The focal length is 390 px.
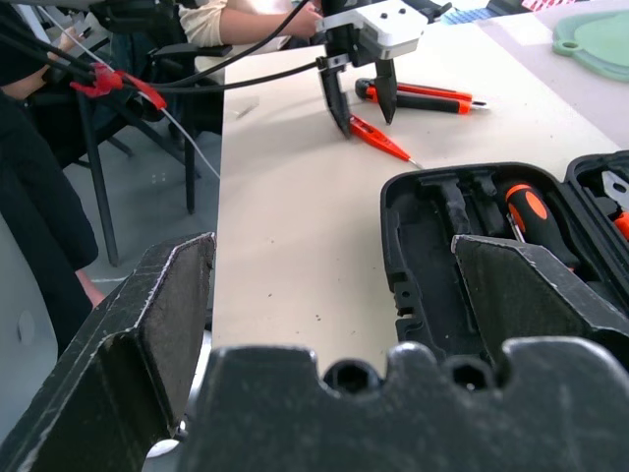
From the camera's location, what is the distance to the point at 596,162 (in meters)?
0.317

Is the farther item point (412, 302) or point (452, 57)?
point (452, 57)

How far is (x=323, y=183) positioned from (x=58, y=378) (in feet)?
1.087

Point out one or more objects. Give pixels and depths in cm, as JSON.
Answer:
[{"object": "person", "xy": [246, 21], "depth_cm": 90.4}]

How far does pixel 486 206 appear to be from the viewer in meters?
0.305

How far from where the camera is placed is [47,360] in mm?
236

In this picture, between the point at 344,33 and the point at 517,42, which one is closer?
the point at 344,33

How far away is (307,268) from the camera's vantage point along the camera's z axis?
305 mm

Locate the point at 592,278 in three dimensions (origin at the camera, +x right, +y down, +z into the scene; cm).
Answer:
(18.1, 2.9, 24.9)

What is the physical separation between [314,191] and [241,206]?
0.228 feet

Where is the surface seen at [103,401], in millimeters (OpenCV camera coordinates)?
(-31, 25, 57)

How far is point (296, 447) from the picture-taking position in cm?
4.0

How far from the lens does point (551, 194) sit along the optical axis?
300 mm

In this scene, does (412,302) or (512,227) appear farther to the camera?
(512,227)

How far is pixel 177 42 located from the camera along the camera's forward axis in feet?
3.332

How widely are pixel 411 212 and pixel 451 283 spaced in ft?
0.238

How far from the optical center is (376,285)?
0.288m

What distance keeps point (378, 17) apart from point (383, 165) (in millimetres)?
130
